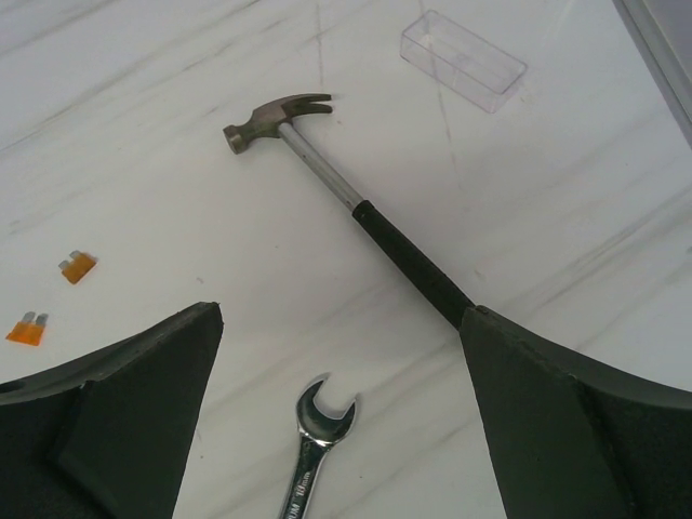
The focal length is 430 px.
Find the distance between the spot at pixel (212, 281) and the camera. I need it in inches. Leave out the unit. -> 10.8
What's the distance to the spot at pixel (130, 169) from the camera position, in inches? Leave out the unit. -> 12.1
For the spot at pixel (398, 250) and the spot at pixel (88, 127), which is farther from the camera? -> spot at pixel (88, 127)
